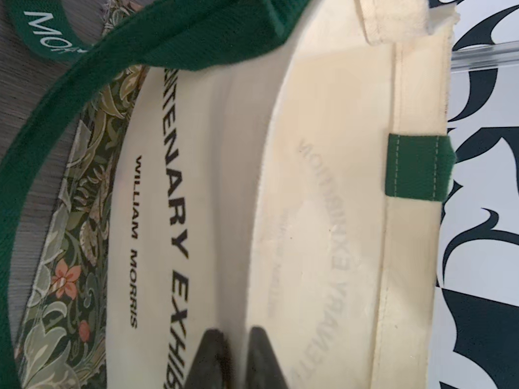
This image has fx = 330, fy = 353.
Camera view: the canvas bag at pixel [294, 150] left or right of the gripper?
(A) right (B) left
A
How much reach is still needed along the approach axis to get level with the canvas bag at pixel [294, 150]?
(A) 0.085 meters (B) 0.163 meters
B
